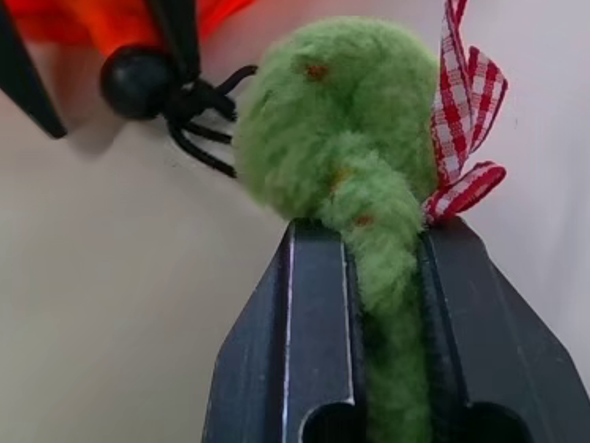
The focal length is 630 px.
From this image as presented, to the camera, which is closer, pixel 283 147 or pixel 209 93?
pixel 283 147

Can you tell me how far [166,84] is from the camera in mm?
134

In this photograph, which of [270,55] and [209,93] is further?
[209,93]

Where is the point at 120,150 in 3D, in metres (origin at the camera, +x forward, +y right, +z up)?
(0.145, -0.040, 0.017)

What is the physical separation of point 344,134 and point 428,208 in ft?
0.05

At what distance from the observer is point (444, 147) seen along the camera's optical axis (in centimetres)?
8.5

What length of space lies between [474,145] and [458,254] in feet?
0.07

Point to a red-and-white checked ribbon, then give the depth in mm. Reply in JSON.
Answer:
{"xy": [466, 82], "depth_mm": 89}

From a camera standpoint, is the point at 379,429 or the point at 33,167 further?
the point at 33,167

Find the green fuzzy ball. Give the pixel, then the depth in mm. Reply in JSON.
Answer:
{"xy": [332, 130], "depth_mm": 86}

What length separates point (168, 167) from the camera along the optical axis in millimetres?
142

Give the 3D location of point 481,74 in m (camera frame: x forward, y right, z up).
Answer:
(0.090, 0.028, 0.022)

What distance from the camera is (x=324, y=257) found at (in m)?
0.07

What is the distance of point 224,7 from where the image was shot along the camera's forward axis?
156mm

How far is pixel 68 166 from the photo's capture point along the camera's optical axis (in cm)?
14.3

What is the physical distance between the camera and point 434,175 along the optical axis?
8.4cm

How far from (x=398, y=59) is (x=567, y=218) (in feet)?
0.21

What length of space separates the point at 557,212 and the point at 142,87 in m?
0.09

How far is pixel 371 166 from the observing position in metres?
0.08
